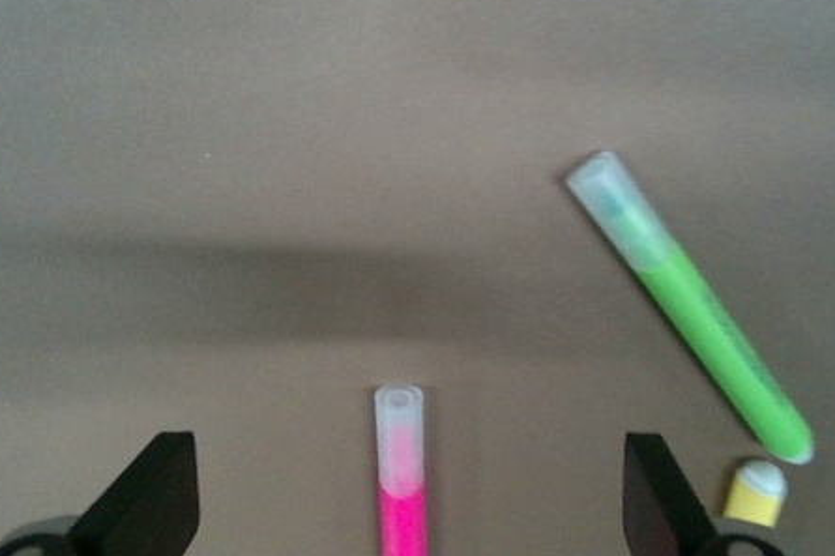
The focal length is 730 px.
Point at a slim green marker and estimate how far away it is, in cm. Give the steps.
Location: (603, 186)
Endpoints: (677, 325), (716, 296)
Size in the image = √((716 - 677)² + (325 - 296)²) = 49 px
True size ≈ 1.5 cm
Depth = focal length × true size / size in the image = 730 × 1.5 / 49 = 22.3 cm
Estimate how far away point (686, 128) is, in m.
0.212
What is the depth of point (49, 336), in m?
0.231
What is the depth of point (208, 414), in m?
0.243
